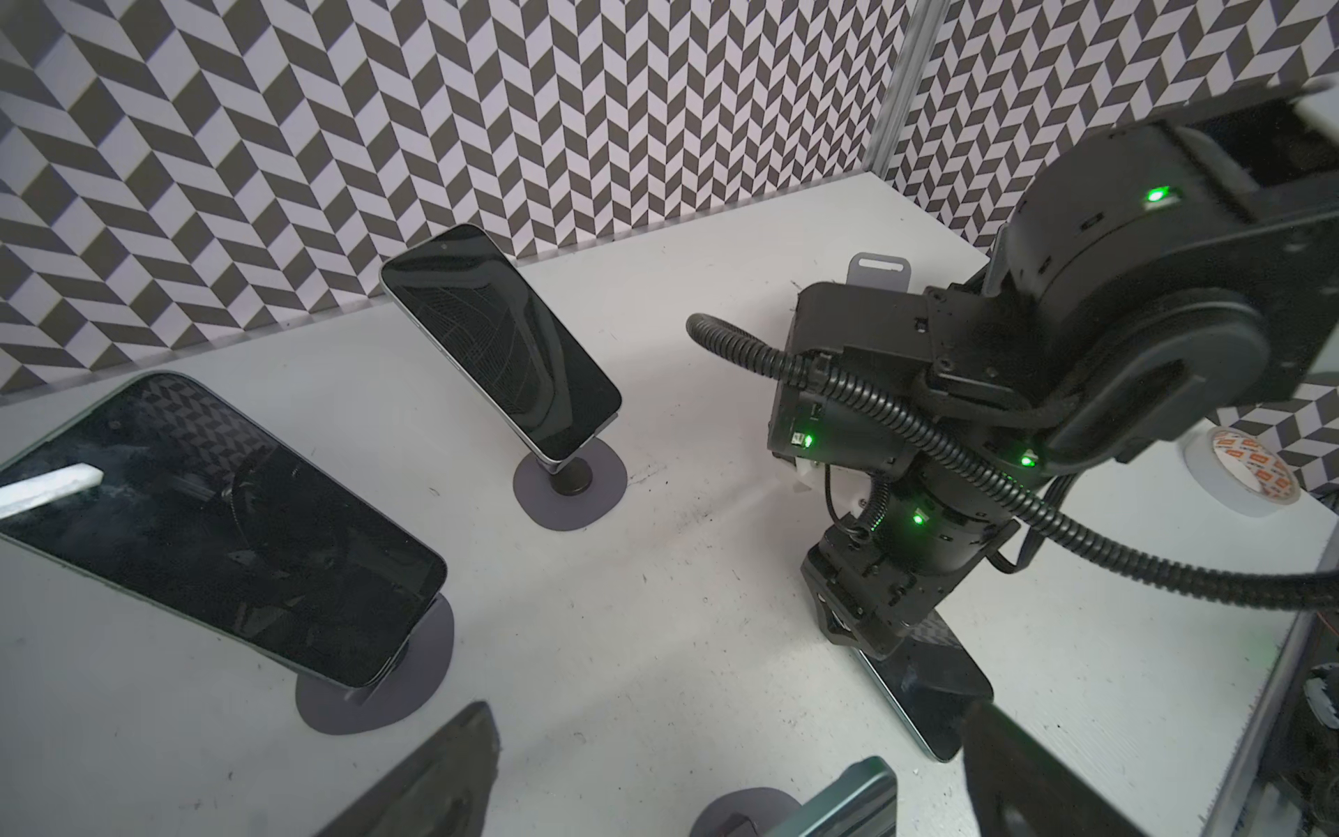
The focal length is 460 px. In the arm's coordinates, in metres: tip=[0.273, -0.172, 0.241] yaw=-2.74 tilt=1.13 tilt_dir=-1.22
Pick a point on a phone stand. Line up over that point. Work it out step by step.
Phone stand: pixel (337, 710)
Where the gripper would land: (674, 809)
Gap right in the picture ≈ -0.199 m
Gap up in the picture ≈ 0.042 m
Picture right, in the arm's axes = (cos(yaw), sin(yaw)) = (cos(-2.74), sin(-2.74)) = (-0.920, -0.391)
Picture up, in the arm's axes = (-sin(yaw), cos(yaw)) = (0.391, -0.920)
Move = gap right × picture right + gap up × picture up = -0.199 × (-0.920, -0.391) + 0.042 × (0.391, -0.920) = (0.200, 0.039) m
Goal = tip + move = (0.273, -0.172) + (0.200, 0.039) = (0.473, -0.133) m
Distance to move = √(0.200² + 0.039²) = 0.204 m
Lined up already (within 0.02 m)? 0.204 ≥ 0.02, so no
